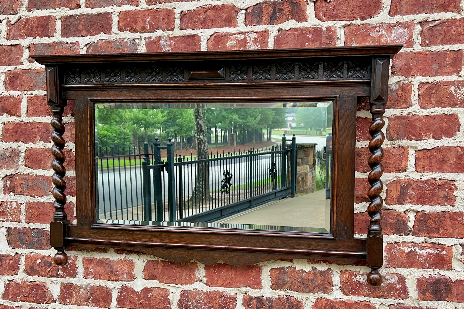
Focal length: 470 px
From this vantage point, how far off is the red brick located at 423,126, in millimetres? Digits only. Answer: 1268
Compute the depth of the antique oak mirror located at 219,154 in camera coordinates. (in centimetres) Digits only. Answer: 135.6
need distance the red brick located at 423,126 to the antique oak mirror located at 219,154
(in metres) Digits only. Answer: 0.558
